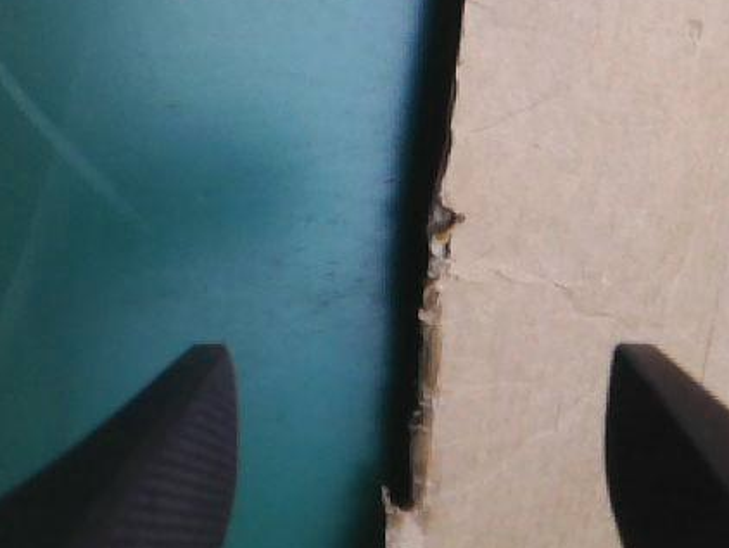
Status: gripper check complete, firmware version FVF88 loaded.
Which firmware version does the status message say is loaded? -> FVF88
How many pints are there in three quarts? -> Six pints
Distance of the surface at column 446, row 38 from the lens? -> 0.192 m.
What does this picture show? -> It shows a close-up of the ragged edge of some tan cardboard beside a teal surface, with dark gripper fingers at the lower left and right.
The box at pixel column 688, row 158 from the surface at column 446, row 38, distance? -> 0.076 m.
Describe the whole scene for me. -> A teal surface fills the left side of the view, with a few pale streaks on it. On the right is a piece of tan cardboard with a rough, torn edge, and a dark gap runs between the two. Two dark gripper fingers reach in from the lower corners.
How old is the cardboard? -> I can't tell its age from a photo.
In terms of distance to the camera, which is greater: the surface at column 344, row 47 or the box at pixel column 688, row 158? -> The box at pixel column 688, row 158.
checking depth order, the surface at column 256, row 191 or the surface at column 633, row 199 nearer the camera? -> The surface at column 256, row 191.
